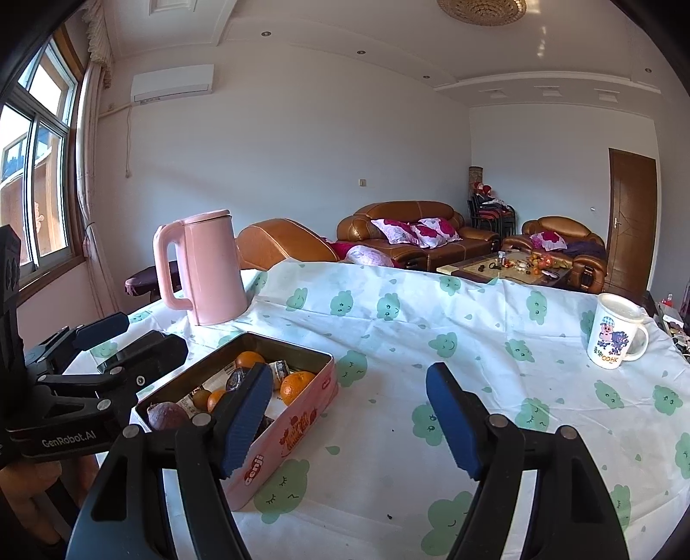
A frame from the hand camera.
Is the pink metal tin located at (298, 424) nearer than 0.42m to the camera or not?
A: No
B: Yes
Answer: B
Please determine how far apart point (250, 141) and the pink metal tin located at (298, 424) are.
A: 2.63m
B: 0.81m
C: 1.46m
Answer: A
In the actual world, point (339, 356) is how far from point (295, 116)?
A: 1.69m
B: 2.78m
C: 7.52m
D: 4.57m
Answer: B
